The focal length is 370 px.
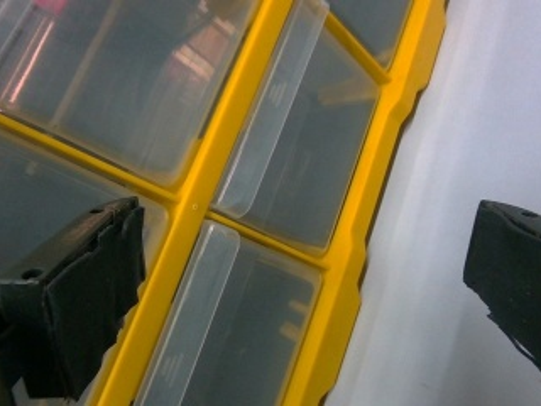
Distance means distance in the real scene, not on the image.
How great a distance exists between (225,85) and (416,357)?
0.15 meters

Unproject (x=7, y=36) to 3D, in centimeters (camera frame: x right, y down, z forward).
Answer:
(-7.8, -5.0, 10.8)

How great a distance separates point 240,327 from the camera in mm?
172

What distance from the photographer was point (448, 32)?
23.8 centimetres

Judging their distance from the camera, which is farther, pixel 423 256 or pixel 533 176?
pixel 423 256

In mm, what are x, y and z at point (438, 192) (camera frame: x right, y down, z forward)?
(92, -6, 199)

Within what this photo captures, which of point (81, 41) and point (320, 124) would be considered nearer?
point (81, 41)

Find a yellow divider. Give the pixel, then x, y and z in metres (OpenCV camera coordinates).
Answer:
(200,210), at (-0.029, 0.003, 0.152)

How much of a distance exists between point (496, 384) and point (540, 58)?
0.525 ft

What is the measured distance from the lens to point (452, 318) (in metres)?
0.17

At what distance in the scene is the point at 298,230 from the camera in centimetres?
19.1

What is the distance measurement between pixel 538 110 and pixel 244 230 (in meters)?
0.15

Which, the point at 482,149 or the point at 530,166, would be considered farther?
the point at 482,149

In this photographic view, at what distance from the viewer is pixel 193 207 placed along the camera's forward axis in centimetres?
15.0

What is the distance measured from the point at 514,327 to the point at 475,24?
8.41 inches

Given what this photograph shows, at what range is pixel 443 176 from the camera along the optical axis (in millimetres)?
201

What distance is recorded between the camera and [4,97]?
112mm

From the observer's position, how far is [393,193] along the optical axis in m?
0.22

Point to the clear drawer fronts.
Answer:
(301, 153)
